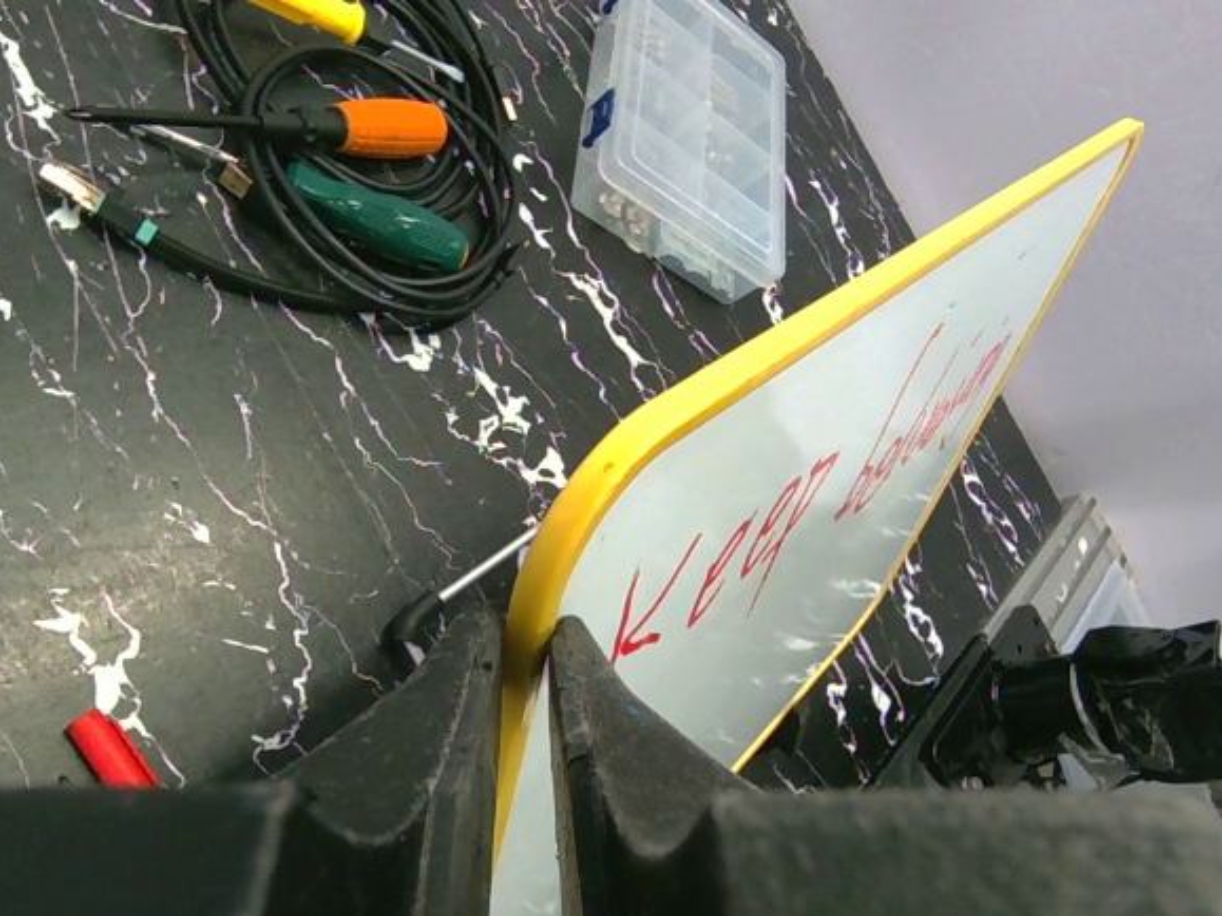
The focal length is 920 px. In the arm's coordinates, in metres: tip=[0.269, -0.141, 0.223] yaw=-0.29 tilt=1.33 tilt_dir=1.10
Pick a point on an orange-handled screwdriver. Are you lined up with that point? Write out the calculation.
Orange-handled screwdriver: pixel (376, 127)
Where the gripper would land, going straight down: (521, 624)
Offset right in the image ≈ 0.043 m (measured in the arm's xy plane; from this camera angle, the point appears left of the landing spot)
Offset up in the image ≈ 0.283 m
Image right, in the arm's axes = (cos(yaw), sin(yaw)) = (cos(-0.29), sin(-0.29)) = (0.958, -0.286)
Image up, in the arm's axes = (-sin(yaw), cos(yaw)) = (0.286, 0.958)
Move = offset right × image right + offset up × image up = 0.043 × (0.958, -0.286) + 0.283 × (0.286, 0.958) = (0.122, 0.259) m
New position = tip + move = (0.269, -0.141) + (0.122, 0.259) = (0.391, 0.118) m
Distance to move = √(0.122² + 0.259²) = 0.286 m
Lined up (within 0.02 m)? 0.286 ≥ 0.02, so no
